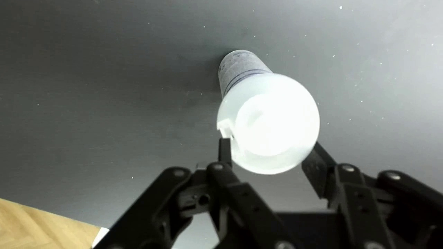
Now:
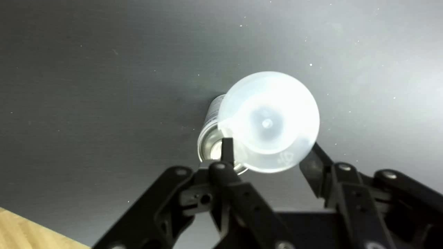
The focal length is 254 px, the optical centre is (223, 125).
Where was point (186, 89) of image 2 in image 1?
[190, 46]
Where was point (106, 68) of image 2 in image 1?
[86, 24]
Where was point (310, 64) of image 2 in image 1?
[340, 7]
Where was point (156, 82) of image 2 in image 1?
[153, 39]
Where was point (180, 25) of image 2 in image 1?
out of view
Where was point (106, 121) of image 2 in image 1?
[95, 90]
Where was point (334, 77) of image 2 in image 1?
[367, 21]
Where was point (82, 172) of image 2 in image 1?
[74, 151]
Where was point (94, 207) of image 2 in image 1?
[94, 187]
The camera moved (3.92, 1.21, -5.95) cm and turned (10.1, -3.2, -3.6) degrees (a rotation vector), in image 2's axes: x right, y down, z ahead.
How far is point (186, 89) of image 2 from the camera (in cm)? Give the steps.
In image 1: (190, 46)
Lens distortion: small
Without the rotation = (190, 46) rotated by (-10.1, 3.2, 3.6) degrees = (209, 92)
Disparity in x = 209 − 186 = 23 px
Pixels from centre = 209 − 223 = -14 px
Depth = (focal length × move right − pixels from centre × move ahead) / disparity = (254 × 3.92 − (-14) × (-5.95)) / 23 = (995.68 − 83.3) / 23 = 912.38 / 23 = 39.7 cm
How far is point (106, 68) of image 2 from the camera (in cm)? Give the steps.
In image 1: (86, 24)
Lens distortion: small
Without the rotation = (86, 24) rotated by (-10.1, 3.2, 3.6) degrees = (115, 68)
Disparity in x = 115 − 106 = 9 px, too small to triangulate
Depth by eye ≈ 39.9 cm
